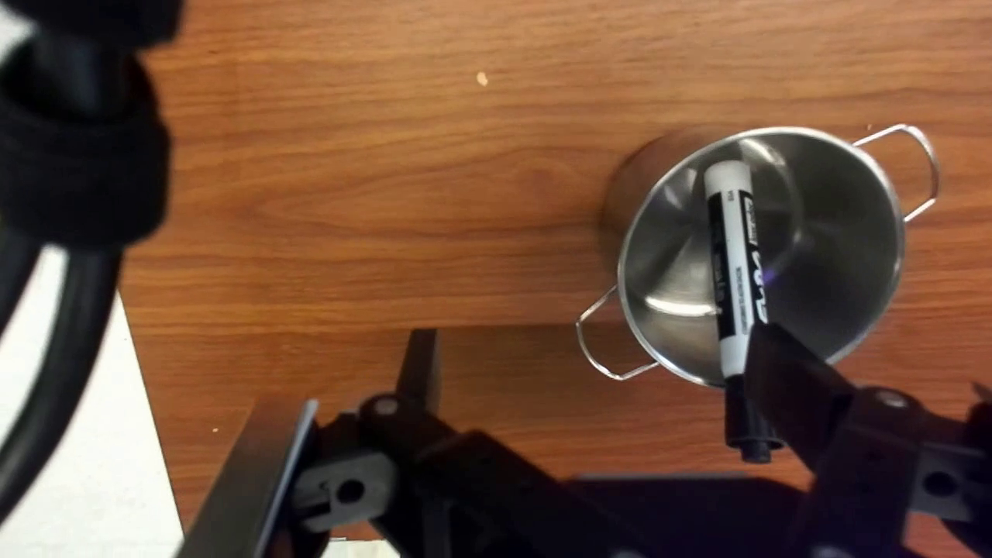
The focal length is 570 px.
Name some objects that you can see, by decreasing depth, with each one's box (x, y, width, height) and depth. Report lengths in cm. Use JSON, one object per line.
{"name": "stainless steel pot", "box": [576, 125, 364, 262], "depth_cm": 22.2}
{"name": "black and white marker", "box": [704, 160, 78, 303], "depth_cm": 20.7}

